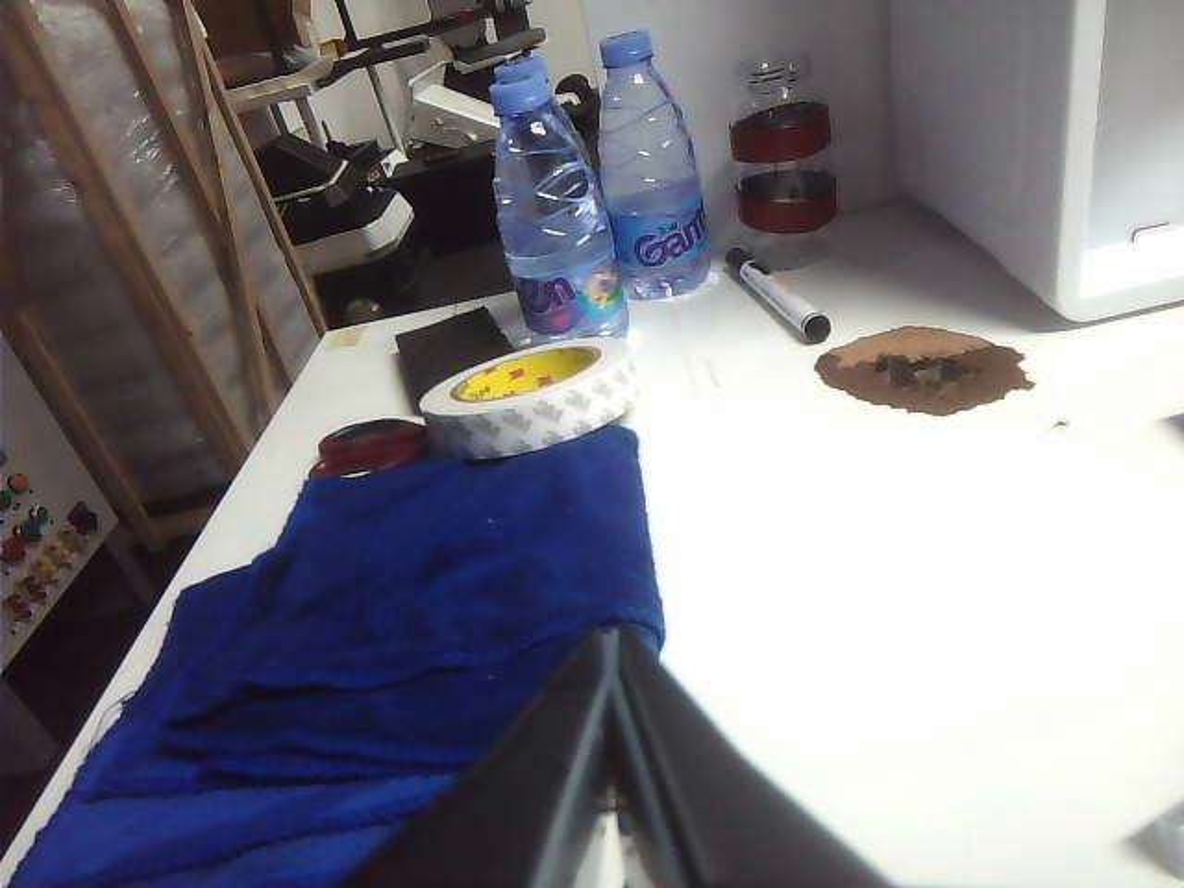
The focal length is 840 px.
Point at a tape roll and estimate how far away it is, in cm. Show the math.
Pixel: (531, 398)
Opposite edges: (428, 430), (634, 369)
Size in pixels = sqrt((634 - 428)^2 + (430 - 369)^2) = 215 px
Real size ≈ 10.9 cm
Distance from the camera = focal length * real size / size in pixels = 840 * 10.9 / 215 = 42.6 cm
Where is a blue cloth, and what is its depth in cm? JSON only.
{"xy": [339, 674], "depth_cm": 29.7}
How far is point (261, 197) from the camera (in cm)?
135.2
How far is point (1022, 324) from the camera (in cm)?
43.0
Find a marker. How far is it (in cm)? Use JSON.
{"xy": [811, 324], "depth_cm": 47.0}
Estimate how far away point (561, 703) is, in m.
0.076
